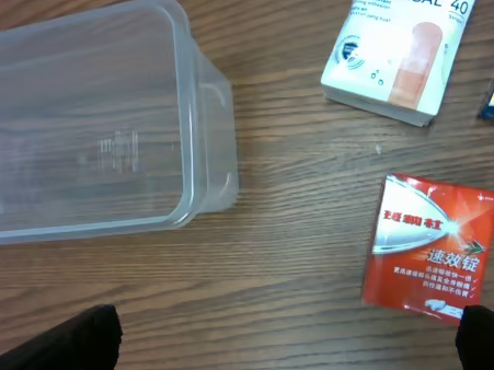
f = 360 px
1. The red box @ 436,218 lands on which side, right or left, if the image is flipped top-to-bottom?
right
2. Does the left side of the frame lie nearer to the white Hansaplast box @ 394,49 than the right side does?
no
3. If the photo were rotated a quarter turn counterclockwise, would the white Hansaplast box @ 394,49 end up nearer the bottom or top?
top
